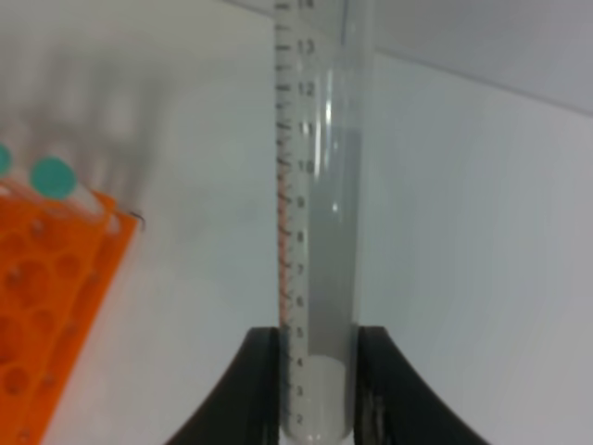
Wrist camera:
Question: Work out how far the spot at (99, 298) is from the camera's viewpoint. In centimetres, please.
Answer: 38.5 centimetres

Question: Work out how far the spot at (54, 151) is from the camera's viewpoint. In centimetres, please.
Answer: 42.2 centimetres

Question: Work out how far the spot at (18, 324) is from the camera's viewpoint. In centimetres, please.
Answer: 33.9 centimetres

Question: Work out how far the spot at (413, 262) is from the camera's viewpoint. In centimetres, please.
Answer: 40.9 centimetres

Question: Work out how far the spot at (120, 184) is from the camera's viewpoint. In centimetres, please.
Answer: 41.8 centimetres

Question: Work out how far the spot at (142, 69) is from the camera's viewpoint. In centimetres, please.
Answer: 44.3 centimetres

